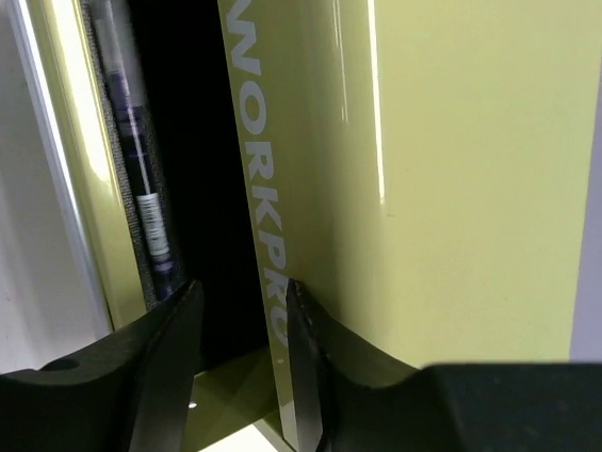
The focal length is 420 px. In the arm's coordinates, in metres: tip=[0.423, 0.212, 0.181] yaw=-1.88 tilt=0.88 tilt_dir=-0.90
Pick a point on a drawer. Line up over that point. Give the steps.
Drawer: at (81, 193)
Going straight down, the gripper lands at: (163, 248)
Error right in the image: about -0.049 m
Error up in the image: about 0.034 m
Image right, in the arm's axes = (cos(yaw), sin(yaw)) = (cos(-1.88), sin(-1.88)) = (-0.304, -0.953)
Image up, in the arm's axes = (-sin(yaw), cos(yaw)) = (0.953, -0.304)
Move = error right * image right + error up * image up = -0.049 * (-0.304, -0.953) + 0.034 * (0.953, -0.304) = (0.047, 0.036) m
Target = tip + move = (0.423, 0.212) + (0.047, 0.036) = (0.470, 0.248) m
Distance to move = sqrt(0.047^2 + 0.036^2) = 0.059 m
Lined up before moving (within 0.02 m)? 0.059 >= 0.02, so no
